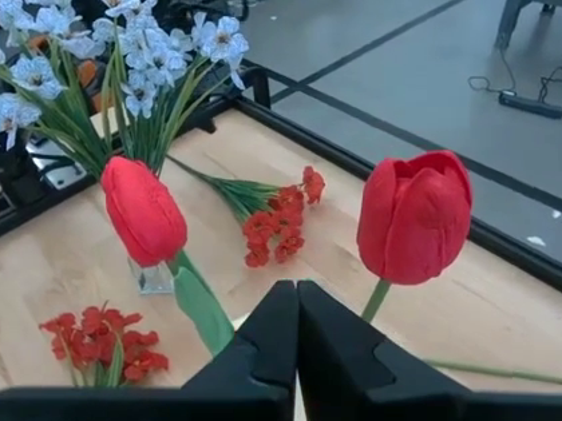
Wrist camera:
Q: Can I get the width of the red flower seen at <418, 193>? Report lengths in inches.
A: Just about 1.3 in.
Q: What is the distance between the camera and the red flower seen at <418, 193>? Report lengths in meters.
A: 0.124 m.
